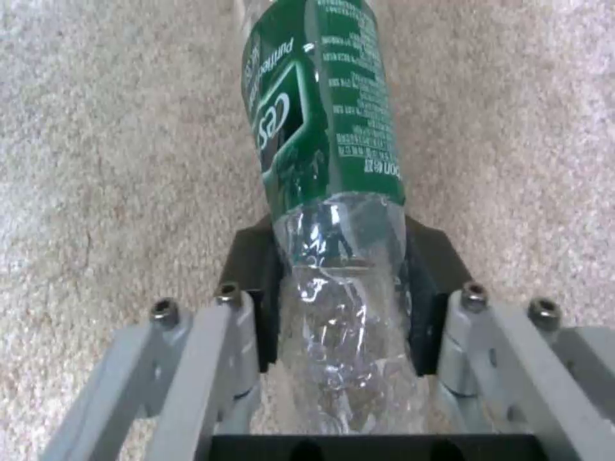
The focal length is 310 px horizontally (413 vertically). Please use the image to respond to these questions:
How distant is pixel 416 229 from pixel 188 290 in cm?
10.7

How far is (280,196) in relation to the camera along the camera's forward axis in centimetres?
10.5

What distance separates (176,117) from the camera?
17.7cm

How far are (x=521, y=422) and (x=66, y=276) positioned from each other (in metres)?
0.198

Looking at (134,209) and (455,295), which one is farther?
(134,209)

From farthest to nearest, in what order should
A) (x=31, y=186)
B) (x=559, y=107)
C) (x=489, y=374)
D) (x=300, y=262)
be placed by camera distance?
(x=31, y=186) > (x=559, y=107) > (x=300, y=262) > (x=489, y=374)

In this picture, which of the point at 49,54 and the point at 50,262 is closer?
the point at 50,262

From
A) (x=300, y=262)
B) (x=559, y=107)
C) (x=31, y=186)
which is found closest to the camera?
(x=300, y=262)

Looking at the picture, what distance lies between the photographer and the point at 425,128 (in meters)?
0.156

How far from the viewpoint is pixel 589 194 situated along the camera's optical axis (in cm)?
13.8

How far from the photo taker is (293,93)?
102 millimetres

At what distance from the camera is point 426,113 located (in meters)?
0.158

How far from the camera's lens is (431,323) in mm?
94

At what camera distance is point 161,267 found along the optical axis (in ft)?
0.516

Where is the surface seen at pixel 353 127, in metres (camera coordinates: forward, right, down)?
(0.100, 0.015, -0.025)

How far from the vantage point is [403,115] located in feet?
0.522

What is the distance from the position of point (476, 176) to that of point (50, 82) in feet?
0.824

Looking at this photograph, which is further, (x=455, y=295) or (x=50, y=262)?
(x=50, y=262)

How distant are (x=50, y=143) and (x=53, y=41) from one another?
0.059 metres

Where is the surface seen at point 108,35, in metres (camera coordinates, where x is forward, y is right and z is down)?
(0.198, -0.127, -0.094)

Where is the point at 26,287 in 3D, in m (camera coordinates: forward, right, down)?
(0.164, -0.148, 0.023)

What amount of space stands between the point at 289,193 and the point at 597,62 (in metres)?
0.164

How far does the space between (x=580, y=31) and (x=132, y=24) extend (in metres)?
0.253
